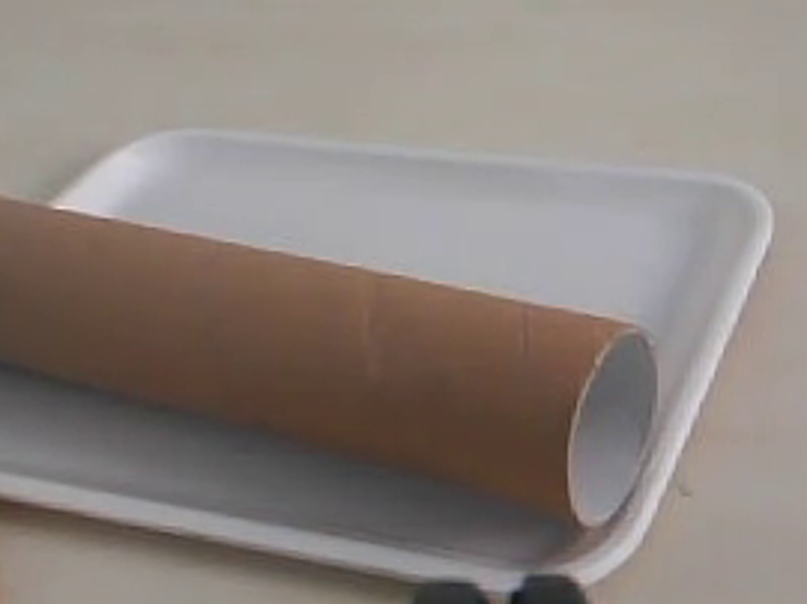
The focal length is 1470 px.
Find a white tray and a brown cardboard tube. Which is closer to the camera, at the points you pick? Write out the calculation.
White tray: pixel (644, 246), depth ≈ 49.3 cm
Brown cardboard tube: pixel (497, 396), depth ≈ 35.7 cm
Depths: 35.7 < 49.3
Closer to the camera: brown cardboard tube
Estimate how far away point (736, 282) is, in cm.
46.1
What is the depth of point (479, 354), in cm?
36.3
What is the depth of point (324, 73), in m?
0.65
